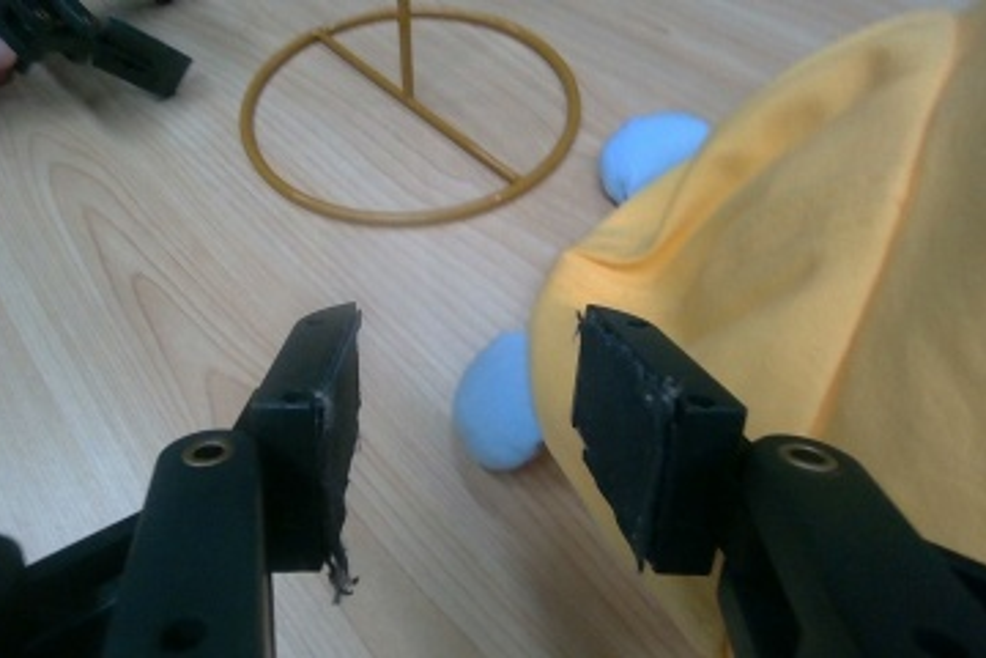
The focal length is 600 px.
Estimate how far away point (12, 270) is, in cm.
24.3
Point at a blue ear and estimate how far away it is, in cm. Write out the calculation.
Position in the image: (658, 141)
Edges: (602, 177), (693, 115)
Size in the image = √((693 − 602)² + (177 − 115)²) = 110 px
Real size ≈ 4.2 cm
Depth = focal length × real size ÷ size in the image = 600 × 4.2 ÷ 110 = 22.9 cm
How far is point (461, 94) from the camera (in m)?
0.290
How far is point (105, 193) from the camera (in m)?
0.266
